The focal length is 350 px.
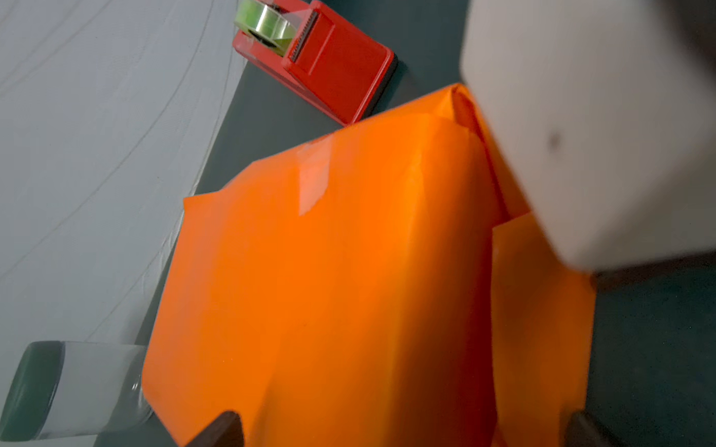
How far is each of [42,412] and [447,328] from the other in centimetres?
39.9

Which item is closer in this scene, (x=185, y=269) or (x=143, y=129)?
(x=185, y=269)

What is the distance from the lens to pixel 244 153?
1.429 ft

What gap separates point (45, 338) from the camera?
48.8 cm

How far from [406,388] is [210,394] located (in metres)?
0.10

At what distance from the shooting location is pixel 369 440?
0.276ft

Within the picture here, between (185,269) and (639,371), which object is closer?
(639,371)

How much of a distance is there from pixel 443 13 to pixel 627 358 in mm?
224

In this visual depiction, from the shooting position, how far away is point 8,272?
18.07 inches

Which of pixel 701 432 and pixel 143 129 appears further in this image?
pixel 143 129

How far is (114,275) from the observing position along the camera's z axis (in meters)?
0.52

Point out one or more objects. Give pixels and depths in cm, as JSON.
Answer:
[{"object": "paper", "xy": [342, 287], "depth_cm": 10.4}]

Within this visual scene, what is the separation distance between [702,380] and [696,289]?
27 millimetres

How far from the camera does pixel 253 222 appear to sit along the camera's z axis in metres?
0.16

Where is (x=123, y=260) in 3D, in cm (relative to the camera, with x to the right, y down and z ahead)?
(-31.5, 4.9, 51.9)

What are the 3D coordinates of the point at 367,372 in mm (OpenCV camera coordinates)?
(3, 36, 88)

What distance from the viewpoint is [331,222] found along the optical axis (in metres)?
0.12

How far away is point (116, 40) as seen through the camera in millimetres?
467
